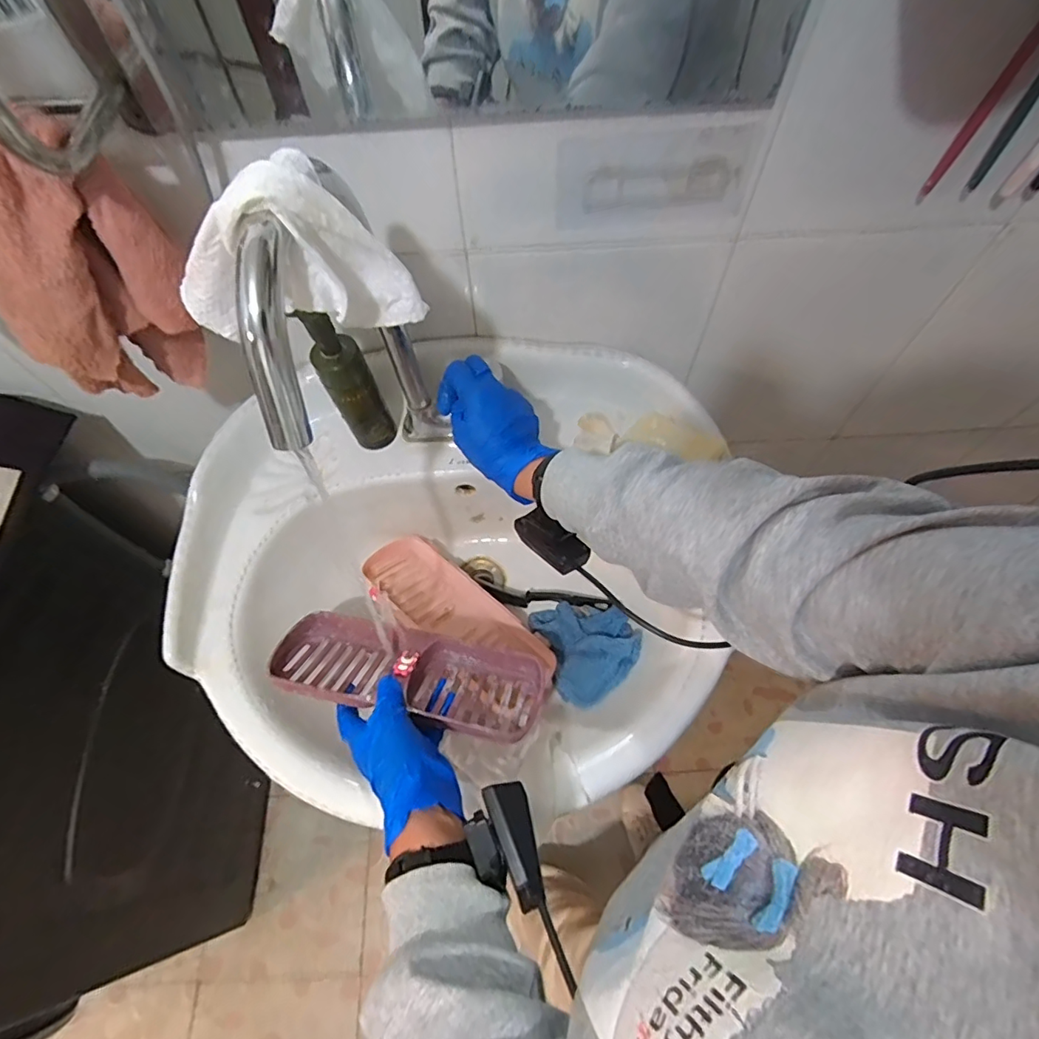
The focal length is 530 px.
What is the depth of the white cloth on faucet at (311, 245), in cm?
31.1
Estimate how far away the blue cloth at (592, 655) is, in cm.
59.0
